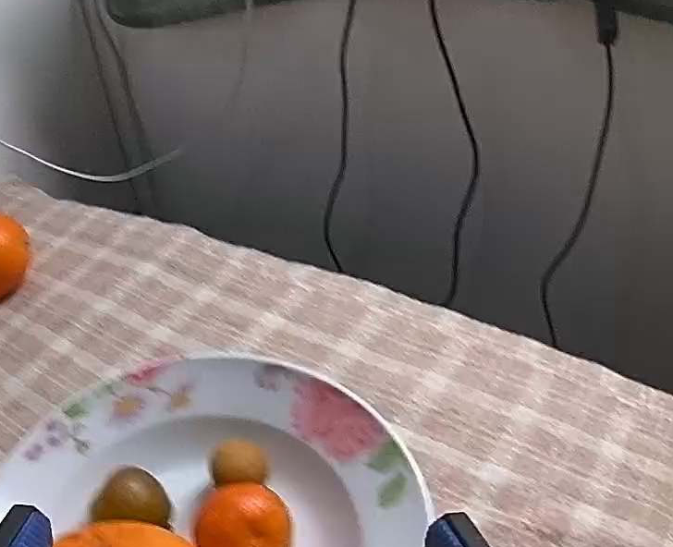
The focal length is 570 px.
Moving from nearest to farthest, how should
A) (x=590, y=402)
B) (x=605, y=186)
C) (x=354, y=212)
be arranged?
(x=590, y=402) < (x=605, y=186) < (x=354, y=212)

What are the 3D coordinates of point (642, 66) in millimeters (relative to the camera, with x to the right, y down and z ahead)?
(191, -132, 299)

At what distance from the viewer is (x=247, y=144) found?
1.694ft

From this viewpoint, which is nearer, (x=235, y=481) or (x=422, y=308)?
(x=235, y=481)

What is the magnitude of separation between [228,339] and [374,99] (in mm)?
222

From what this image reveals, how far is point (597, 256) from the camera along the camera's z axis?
1.257ft

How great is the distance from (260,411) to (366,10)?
29.1 cm

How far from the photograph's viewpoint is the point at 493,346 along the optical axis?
0.298 m

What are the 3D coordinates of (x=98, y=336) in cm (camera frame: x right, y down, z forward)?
(-13.8, 3.5, 31.0)

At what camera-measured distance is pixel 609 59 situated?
28.8 cm

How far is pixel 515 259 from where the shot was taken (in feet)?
1.390

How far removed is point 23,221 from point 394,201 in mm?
308

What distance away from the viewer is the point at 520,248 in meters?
0.417

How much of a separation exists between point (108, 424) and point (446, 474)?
0.496 feet

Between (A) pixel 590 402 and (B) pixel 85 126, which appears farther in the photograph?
(B) pixel 85 126

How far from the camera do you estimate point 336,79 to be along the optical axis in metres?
0.425

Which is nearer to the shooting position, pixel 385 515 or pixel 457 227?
pixel 385 515

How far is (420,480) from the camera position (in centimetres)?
19.6

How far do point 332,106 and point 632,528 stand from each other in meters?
0.360

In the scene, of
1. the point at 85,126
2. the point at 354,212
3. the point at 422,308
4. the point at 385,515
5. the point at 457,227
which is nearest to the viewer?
the point at 385,515

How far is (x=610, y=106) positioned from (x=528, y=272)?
0.528ft

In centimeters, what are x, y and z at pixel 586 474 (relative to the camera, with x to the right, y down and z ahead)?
(11.8, 8.5, 23.1)

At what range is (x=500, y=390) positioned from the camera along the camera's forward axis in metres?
0.272
